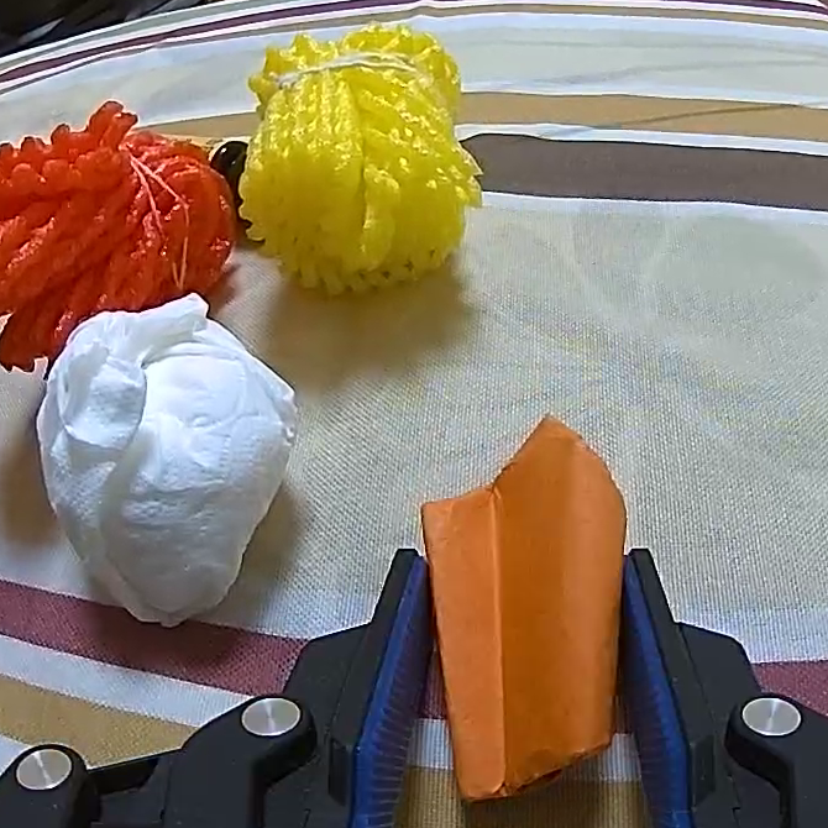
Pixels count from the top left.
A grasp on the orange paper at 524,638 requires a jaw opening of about 0.027 m.
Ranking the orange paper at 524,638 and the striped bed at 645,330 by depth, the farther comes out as the striped bed.
